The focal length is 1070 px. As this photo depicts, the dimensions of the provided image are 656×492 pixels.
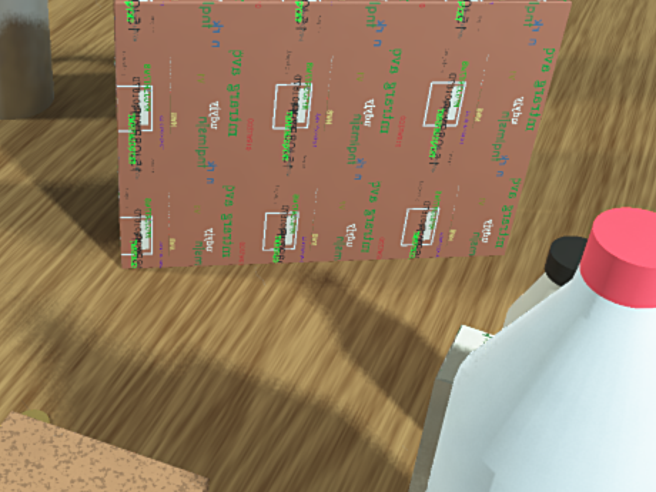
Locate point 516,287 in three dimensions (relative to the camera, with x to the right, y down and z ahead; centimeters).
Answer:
(14.0, 3.1, 80.3)

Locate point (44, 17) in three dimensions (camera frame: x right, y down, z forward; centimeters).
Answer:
(-23.7, -19.1, 88.8)

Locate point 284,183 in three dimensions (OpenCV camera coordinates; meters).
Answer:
(-0.031, -0.044, 0.751)

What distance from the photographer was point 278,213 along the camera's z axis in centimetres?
76.6

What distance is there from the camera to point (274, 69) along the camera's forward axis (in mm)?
693

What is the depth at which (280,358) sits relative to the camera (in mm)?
717

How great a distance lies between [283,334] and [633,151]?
1.340 ft

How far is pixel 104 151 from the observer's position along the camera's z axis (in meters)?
0.889

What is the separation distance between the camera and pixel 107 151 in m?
0.889

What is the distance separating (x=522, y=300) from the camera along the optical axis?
0.585m

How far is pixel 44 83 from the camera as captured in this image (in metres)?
0.917

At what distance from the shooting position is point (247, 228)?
0.770 meters

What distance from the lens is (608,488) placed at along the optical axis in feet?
1.125
